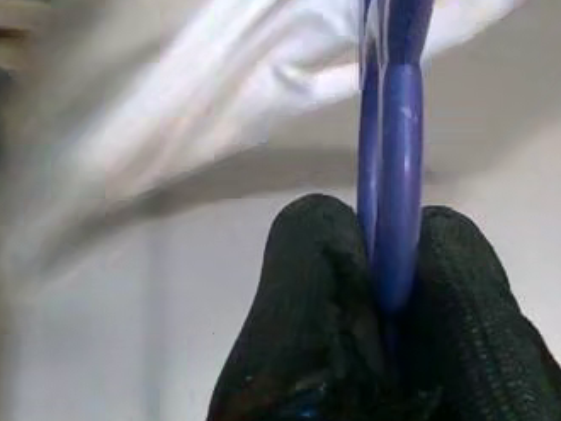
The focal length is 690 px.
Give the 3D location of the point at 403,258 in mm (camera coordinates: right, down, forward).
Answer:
(13, 5, 74)

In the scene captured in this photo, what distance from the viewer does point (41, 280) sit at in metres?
0.213

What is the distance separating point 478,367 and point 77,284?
16.9 centimetres

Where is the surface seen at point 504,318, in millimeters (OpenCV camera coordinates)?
(22, 11, 68)

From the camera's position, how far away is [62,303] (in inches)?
8.16

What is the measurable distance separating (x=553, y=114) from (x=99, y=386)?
0.226m

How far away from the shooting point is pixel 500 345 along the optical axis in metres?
0.064

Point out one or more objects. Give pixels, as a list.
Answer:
- blue hanger (388, 80)

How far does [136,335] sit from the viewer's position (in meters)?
0.204

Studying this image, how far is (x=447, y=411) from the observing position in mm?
62

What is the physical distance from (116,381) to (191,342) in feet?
0.078

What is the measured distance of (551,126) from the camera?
11.83 inches

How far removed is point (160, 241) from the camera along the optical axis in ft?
0.733

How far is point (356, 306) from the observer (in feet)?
0.220

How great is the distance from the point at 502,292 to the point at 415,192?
0.014 meters
